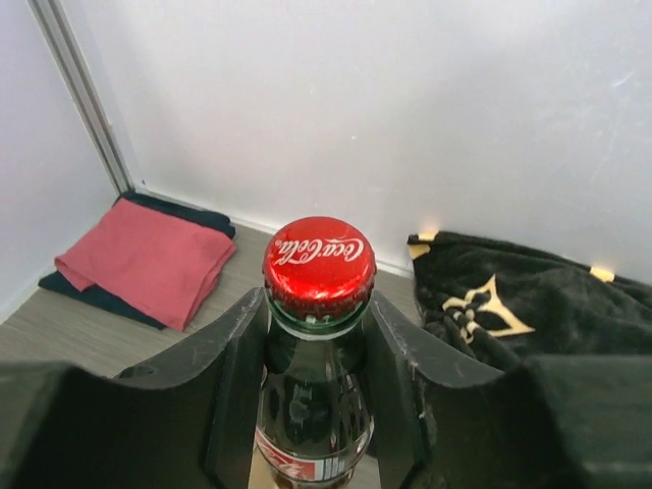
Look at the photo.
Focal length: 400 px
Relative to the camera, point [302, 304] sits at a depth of 0.105m.
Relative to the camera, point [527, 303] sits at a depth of 0.538m.
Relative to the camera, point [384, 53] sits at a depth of 0.490m.
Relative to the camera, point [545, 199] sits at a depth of 0.549m.
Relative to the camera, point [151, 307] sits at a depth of 0.617m.
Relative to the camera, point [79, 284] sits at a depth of 0.632m.
